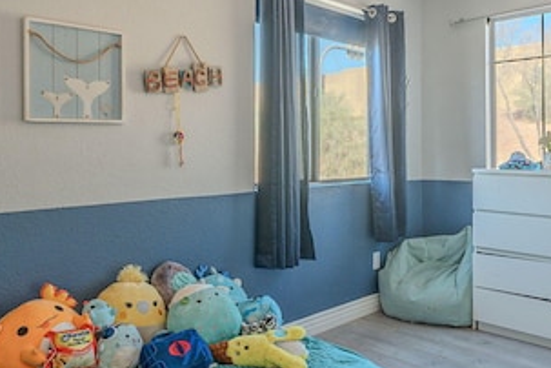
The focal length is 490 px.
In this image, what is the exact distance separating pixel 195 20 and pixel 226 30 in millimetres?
184

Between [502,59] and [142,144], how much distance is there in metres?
2.54

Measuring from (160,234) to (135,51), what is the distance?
851mm

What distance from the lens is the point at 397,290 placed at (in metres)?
3.29

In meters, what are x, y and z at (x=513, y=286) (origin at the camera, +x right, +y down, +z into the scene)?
(1.44, 0.60, 2.89)

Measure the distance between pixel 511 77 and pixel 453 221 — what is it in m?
1.13

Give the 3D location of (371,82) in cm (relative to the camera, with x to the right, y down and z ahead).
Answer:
(66, -70, 320)

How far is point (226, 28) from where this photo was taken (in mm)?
2511

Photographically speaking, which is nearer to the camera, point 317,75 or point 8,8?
point 8,8

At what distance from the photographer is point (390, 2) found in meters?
3.40

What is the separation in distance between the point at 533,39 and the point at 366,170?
57.3 inches

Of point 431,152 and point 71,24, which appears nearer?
point 71,24

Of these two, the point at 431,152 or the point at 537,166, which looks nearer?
the point at 537,166

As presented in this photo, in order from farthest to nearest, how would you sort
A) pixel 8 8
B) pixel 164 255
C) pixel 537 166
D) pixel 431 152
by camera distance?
pixel 431 152 > pixel 537 166 > pixel 164 255 > pixel 8 8

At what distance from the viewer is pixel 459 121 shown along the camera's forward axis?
3.50m

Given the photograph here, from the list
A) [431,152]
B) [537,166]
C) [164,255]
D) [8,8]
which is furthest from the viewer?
[431,152]

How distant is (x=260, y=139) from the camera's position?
2640 millimetres

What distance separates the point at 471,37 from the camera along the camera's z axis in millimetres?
3371

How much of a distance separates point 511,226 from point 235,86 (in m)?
1.84

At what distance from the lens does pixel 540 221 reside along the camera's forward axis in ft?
8.99

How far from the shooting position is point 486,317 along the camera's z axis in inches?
119

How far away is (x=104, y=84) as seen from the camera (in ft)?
7.00

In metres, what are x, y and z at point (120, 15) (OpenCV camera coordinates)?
(-0.68, -0.76, 2.16)
